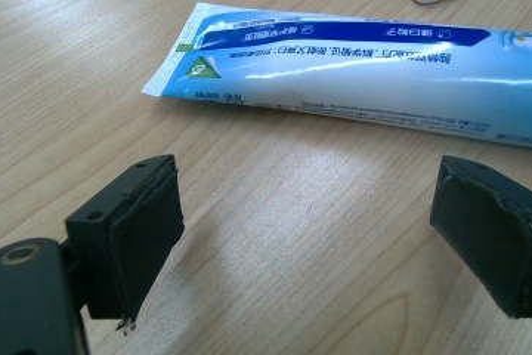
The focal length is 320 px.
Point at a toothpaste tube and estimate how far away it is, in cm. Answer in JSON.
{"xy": [492, 85], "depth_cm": 10.1}
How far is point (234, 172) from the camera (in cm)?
12.3
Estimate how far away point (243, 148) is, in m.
0.127
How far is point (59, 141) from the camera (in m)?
0.131
